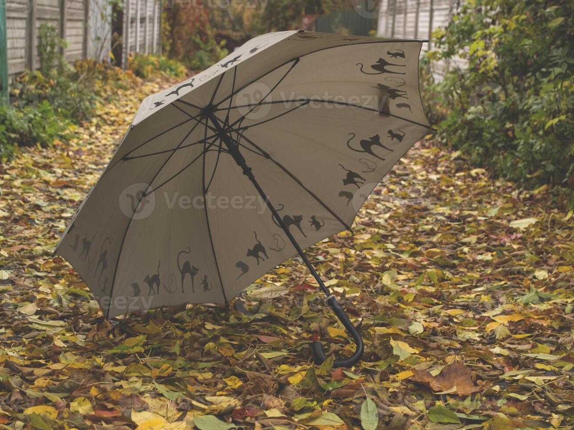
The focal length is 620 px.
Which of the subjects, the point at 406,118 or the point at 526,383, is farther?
the point at 406,118

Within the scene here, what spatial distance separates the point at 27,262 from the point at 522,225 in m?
3.41

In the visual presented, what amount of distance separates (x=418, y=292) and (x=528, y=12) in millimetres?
3529

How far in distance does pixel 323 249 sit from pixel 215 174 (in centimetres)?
160

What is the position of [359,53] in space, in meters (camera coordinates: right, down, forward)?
(0.31, -0.69, 2.62)

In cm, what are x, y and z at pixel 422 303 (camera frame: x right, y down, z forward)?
(71, 46, 323)

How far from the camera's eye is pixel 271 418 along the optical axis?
2.13 meters

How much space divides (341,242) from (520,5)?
122 inches

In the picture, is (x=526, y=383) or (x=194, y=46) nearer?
(x=526, y=383)

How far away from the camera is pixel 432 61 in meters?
10.5

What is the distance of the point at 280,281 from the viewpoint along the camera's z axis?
362 centimetres

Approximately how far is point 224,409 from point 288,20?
2605cm

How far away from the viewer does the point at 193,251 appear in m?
2.80

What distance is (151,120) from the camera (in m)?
2.27

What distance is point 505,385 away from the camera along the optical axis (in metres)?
2.42

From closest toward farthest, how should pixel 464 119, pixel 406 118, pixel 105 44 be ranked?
pixel 406 118
pixel 464 119
pixel 105 44

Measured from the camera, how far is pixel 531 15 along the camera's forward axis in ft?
18.6

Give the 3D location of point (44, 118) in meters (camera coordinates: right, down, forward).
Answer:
(-2.88, -1.15, 7.31)

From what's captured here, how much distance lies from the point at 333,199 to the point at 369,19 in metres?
20.0

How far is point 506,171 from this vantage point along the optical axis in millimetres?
5775

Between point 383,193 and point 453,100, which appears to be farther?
point 453,100

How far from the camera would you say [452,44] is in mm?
7384

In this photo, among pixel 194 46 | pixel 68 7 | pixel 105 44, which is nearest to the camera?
pixel 68 7
